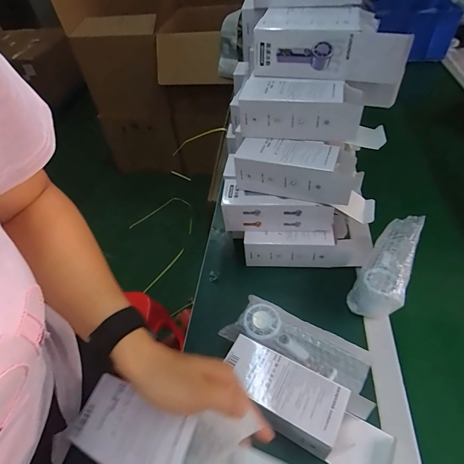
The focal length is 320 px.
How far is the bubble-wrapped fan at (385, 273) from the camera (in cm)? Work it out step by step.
Opposite edges: (396, 218), (371, 318)
Actual size ≈ 17.9 cm
Size in pixels = sqrt((396 - 371)^2 + (318 - 218)^2) = 103 px
Distance = focal length * actual size / size in pixels = 320 * 17.9 / 103 = 55.6 cm
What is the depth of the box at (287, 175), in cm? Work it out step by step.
Opposite edges: (234, 158), (354, 178)
Actual size ≈ 20.8 cm
Size in pixels = sqrt((354 - 234)^2 + (178 - 158)^2) = 122 px
Distance = focal length * actual size / size in pixels = 320 * 20.8 / 122 = 54.6 cm
